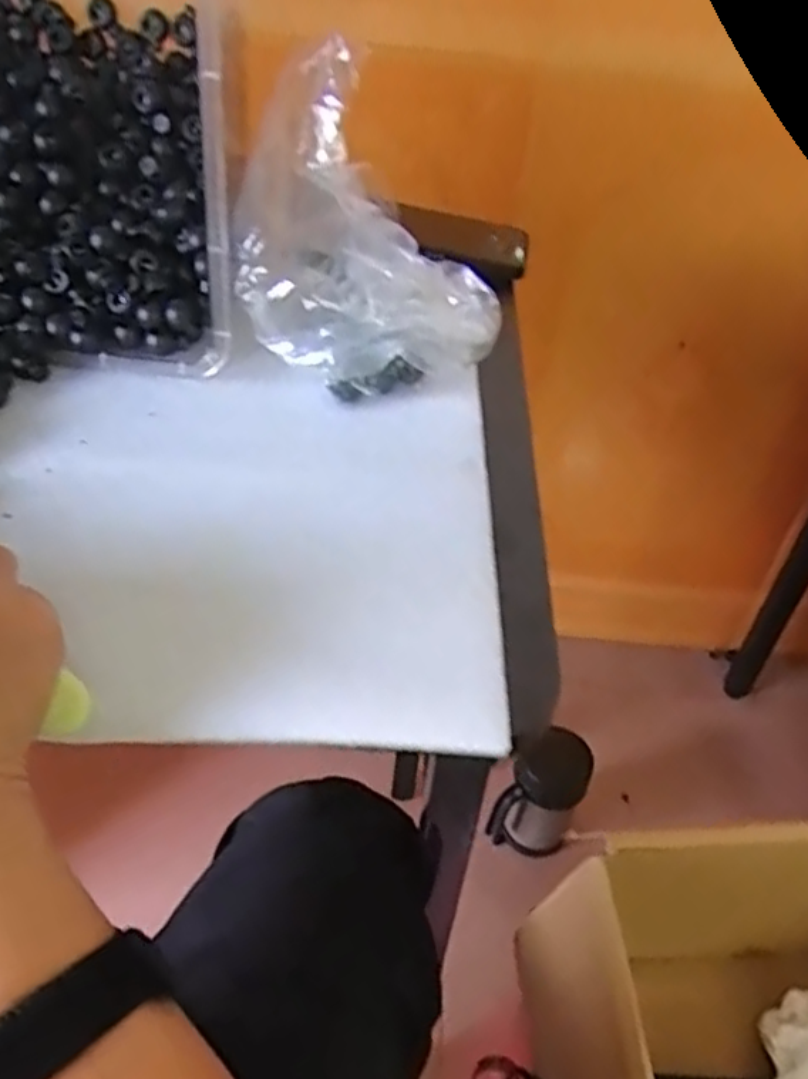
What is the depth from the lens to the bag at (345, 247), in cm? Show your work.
Edges: (292, 61), (471, 367)
Real size across the line of sight ~ 20.2 cm
Apparent size = sqrt((471 - 292)**2 + (367 - 61)**2) = 355 px
Focal length ~ 850 px
Depth = focal length * real size / apparent size = 850 * 20.2 / 355 = 48.4 cm
